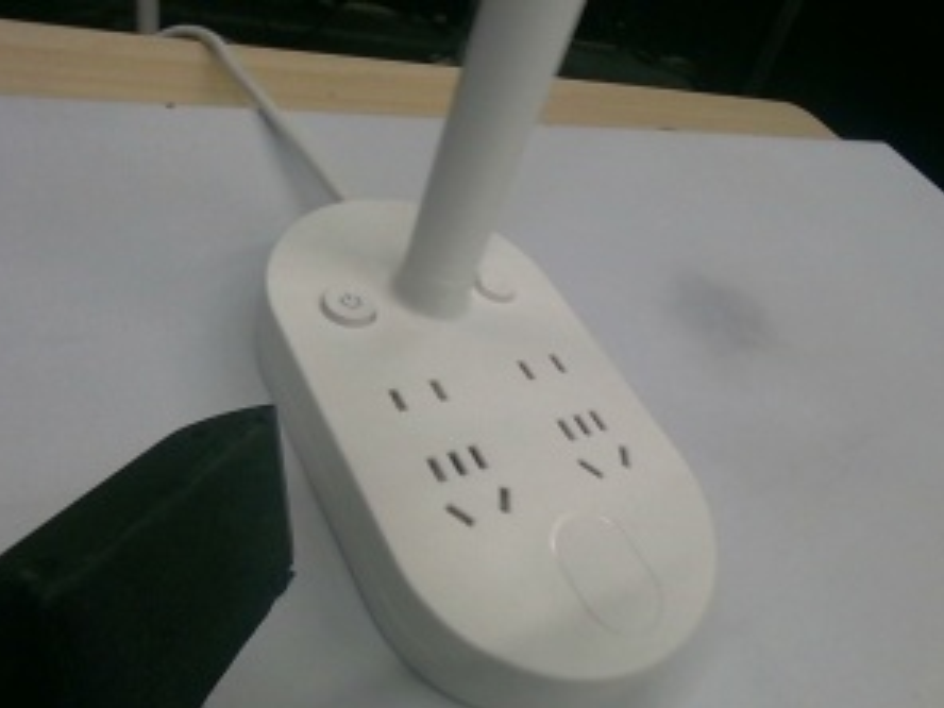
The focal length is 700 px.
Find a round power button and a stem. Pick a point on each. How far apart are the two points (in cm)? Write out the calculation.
Round power button: pixel (349, 310), depth ≈ 20.1 cm
Stem: pixel (483, 164), depth ≈ 18.0 cm
Difference in the image plane ≈ 5.5 cm
Depth difference = 20.1 - 18.0 = 2.1 cm
Total distance = sqrt(difference in the image plane^2 + depth difference^2) = sqrt(5.5^2 + 2.1^2) = 5.9 cm
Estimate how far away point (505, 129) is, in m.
0.173
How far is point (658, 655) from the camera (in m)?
0.170
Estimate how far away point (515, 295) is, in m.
0.236
